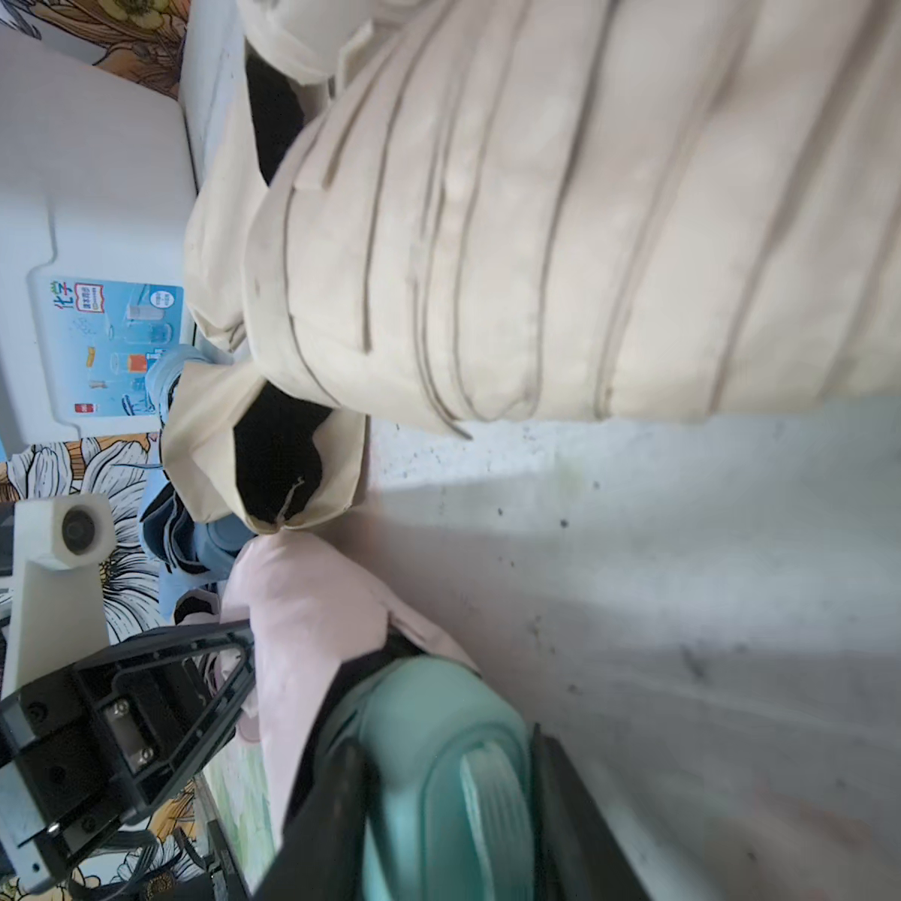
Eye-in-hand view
**Shift the hand to face the pleated cream umbrella at [562, 235]: how much over and up or down? Round it.**
Move 1 cm right and 8 cm up.

**I'm trying to aim at the mint-green umbrella at [445, 741] — tell me the sideways and up/down shift. Round it.**
Adjust 0 cm left and 2 cm up.

